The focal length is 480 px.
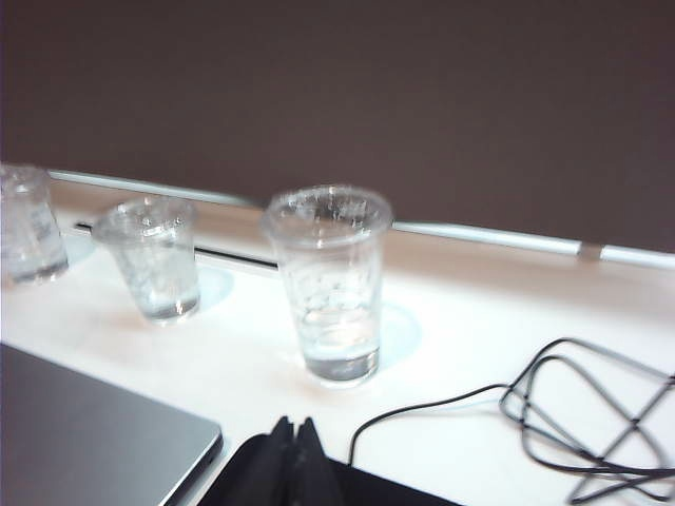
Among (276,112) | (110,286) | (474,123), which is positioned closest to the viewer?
(474,123)

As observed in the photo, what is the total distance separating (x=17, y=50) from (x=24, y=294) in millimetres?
476

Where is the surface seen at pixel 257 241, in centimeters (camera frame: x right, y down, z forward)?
(-11.3, -1.3, 63.3)

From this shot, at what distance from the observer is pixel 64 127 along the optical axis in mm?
831

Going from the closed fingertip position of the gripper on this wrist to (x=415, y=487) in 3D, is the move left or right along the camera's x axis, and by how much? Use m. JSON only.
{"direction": "right", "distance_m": 0.055}

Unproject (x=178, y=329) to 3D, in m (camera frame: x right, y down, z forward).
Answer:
(-0.164, 0.078, 0.478)

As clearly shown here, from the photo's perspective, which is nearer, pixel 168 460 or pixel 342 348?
pixel 168 460

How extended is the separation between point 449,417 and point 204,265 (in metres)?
0.358

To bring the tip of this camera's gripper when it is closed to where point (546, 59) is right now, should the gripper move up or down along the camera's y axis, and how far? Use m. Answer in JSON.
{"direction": "up", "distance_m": 0.218}

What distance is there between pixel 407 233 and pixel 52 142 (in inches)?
26.87

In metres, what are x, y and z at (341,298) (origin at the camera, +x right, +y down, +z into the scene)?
(-0.002, 0.034, 0.342)

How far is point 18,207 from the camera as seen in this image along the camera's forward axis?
532 mm

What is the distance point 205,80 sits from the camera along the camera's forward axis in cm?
64.7

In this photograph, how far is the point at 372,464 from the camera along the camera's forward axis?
32.6 cm

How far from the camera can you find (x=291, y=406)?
0.378 metres

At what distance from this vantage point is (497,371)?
0.393 metres

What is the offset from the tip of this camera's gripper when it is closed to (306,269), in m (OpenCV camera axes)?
(-0.016, -0.025, 0.231)

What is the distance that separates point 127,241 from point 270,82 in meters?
0.287

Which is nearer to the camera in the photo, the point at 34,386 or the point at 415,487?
the point at 415,487

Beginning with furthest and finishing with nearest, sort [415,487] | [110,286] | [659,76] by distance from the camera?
[110,286] > [659,76] > [415,487]

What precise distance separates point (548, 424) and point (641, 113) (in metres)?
0.296

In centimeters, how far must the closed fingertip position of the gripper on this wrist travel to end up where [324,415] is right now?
28.5

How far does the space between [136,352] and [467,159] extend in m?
0.395

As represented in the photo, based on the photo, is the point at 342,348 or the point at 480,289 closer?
the point at 342,348

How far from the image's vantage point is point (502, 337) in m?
0.429

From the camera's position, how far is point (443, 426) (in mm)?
349

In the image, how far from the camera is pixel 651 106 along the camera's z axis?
1.425ft
